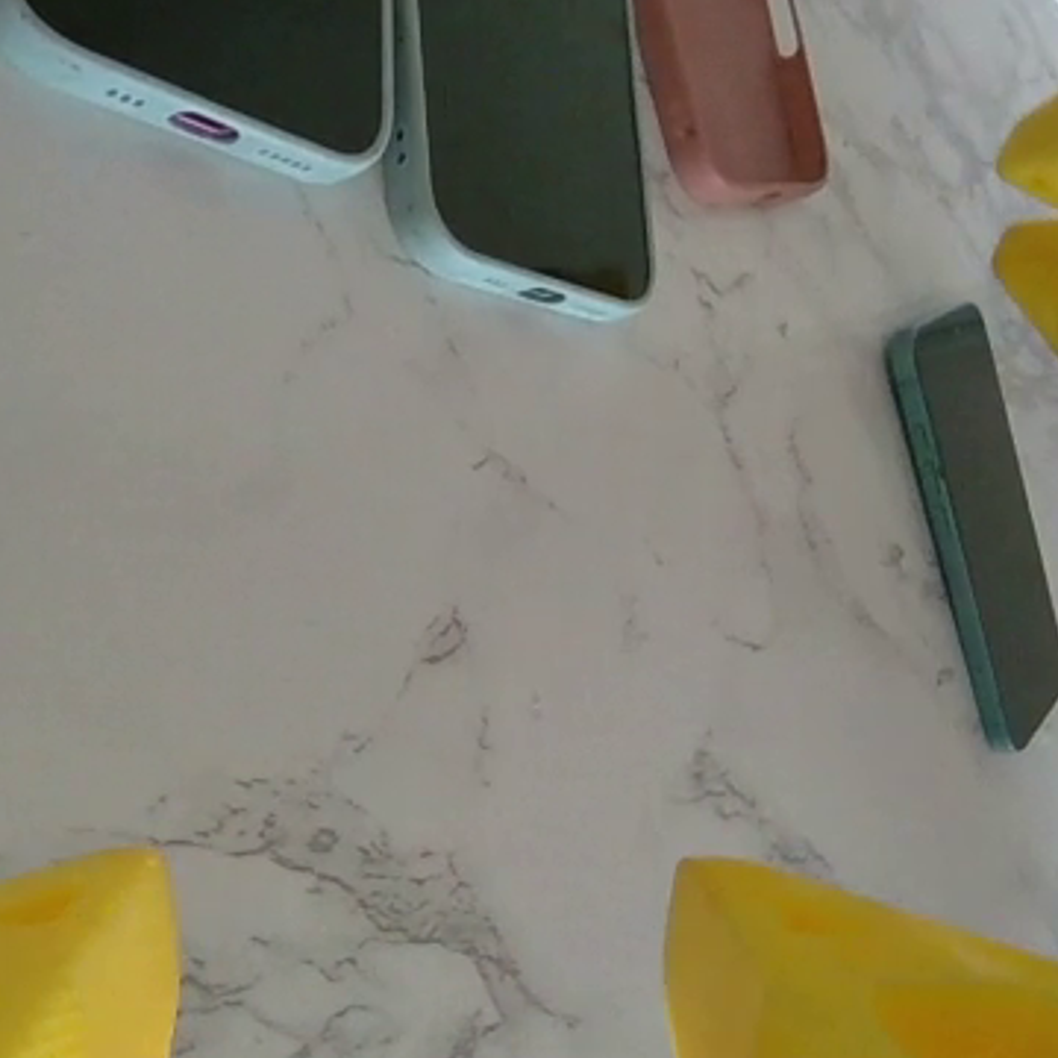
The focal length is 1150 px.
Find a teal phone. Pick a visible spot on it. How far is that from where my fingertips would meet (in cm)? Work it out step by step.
Where the fingertips would meet: pixel (425, 915), depth: about 9.5 cm
Teal phone: pixel (985, 518), depth: about 38.1 cm
Ahead = object depth - fingertip depth = 38.1 - 9.5 = 28.6 cm
Right of the fingertips: about 19.0 cm
Down from the fingertips: about -4.2 cm
Total distance = sqrt(ahead^2 + right^2 + down^2) = sqrt(28.6^2 + 19.0^2 + (-4.2)^2) = 34.6 cm
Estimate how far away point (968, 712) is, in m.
0.37
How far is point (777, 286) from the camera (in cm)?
32.3
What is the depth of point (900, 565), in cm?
35.2
